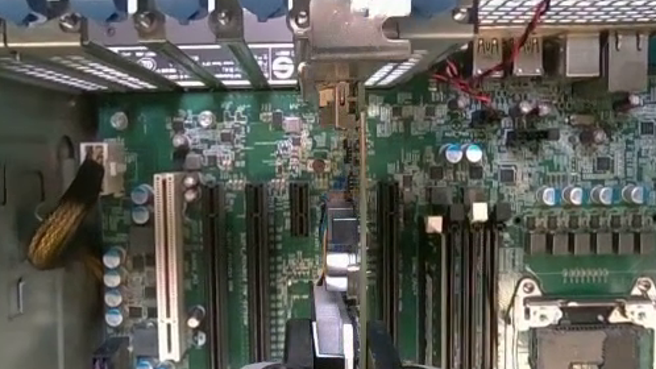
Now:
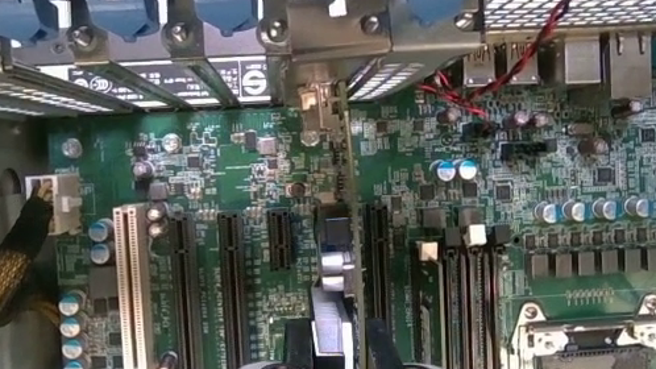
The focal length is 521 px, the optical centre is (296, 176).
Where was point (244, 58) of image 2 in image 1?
[274, 45]
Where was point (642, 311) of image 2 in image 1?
[634, 292]
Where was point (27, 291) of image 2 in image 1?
[77, 243]
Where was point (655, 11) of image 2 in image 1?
[648, 11]
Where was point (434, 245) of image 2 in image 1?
[439, 219]
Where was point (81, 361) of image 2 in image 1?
[120, 309]
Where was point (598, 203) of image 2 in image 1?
[596, 189]
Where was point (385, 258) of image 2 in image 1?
[395, 230]
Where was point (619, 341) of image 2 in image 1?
[611, 319]
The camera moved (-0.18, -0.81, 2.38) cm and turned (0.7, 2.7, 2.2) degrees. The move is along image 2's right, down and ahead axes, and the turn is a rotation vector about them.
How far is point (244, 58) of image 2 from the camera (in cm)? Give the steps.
In image 1: (274, 45)
Lens distortion: small
With the camera's turn undone = (274, 45) rotated by (-0.7, -2.7, -2.2) degrees = (245, 53)
Parallax in y = 53 - 58 = -5 px, too small to triangulate
Estimated depth ≈ 11.7 cm
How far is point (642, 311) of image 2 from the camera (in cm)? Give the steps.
In image 1: (634, 292)
Lens distortion: small
With the camera's turn undone = (634, 292) rotated by (-0.7, -2.7, -2.2) degrees = (605, 283)
Parallax in x = 605 - 642 = -37 px
Pixels from centre = 605 - 296 = 309 px
Depth = (focal length * move right - pixels from centre * move ahead) / parallax = (521 * (-0.18) - 309 * 2.38) / (-37) = (-93.78 - 735.42) / (-37) = -829.2 / (-37) = 22.4 cm
